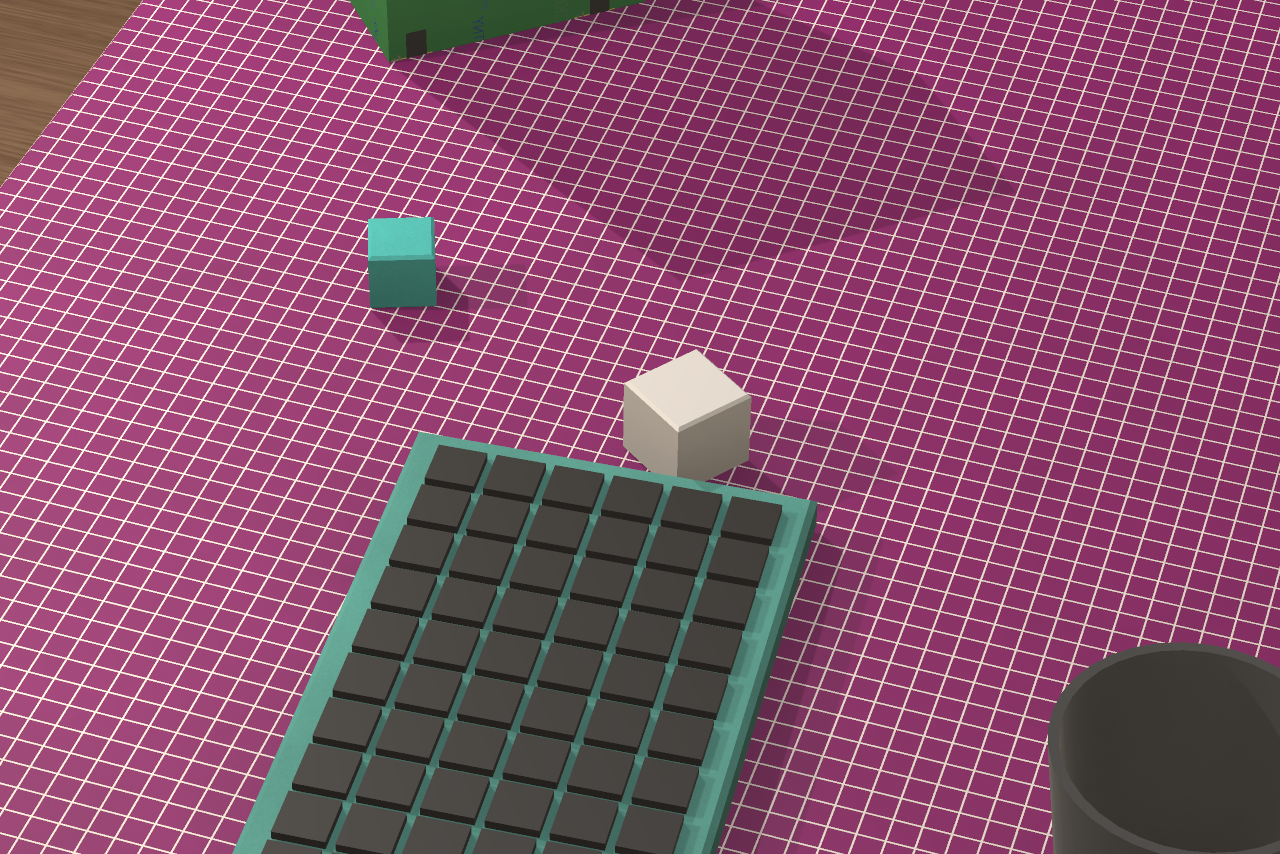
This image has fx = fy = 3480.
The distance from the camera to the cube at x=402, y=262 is 116 cm.
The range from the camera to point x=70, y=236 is 120 cm.
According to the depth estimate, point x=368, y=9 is 129 cm from the camera.
